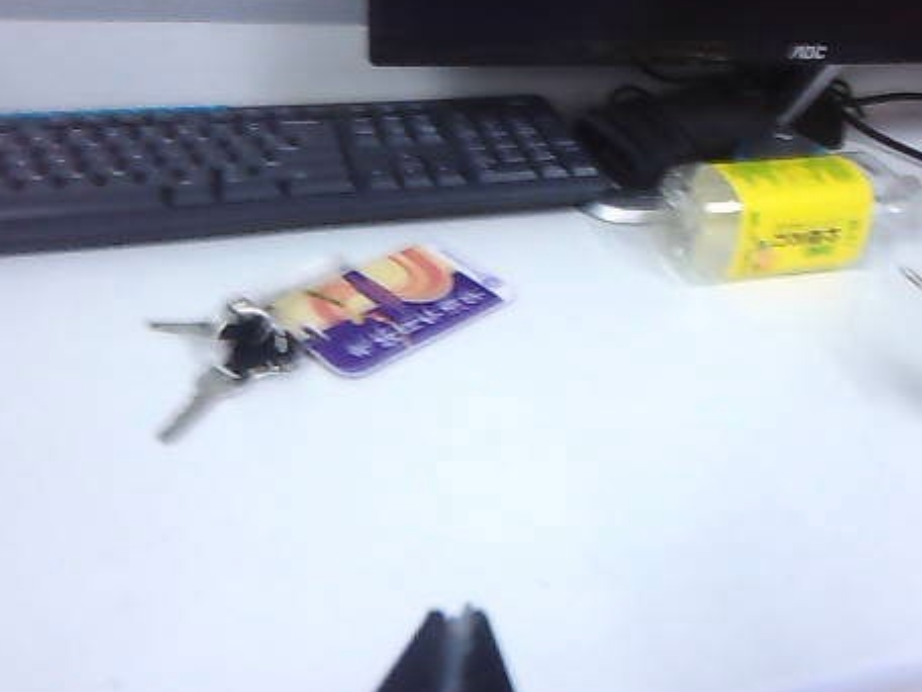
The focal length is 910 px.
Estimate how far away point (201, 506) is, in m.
0.341
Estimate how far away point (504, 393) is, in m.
0.414
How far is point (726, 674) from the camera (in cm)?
30.6
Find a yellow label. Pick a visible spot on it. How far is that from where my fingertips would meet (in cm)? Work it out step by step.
Where the fingertips would meet: at (461, 637), depth: about 9.5 cm
Yellow label: at (805, 207), depth: about 49.4 cm
Forward = object depth - fingertip depth = 49.4 - 9.5 = 39.9 cm
Right of the fingertips: about 14.6 cm
Down from the fingertips: about -7.1 cm
Distance = sqrt(forward^2 + right^2 + down^2) = sqrt(39.9^2 + 14.6^2 + (-7.1)^2) = 43.1 cm
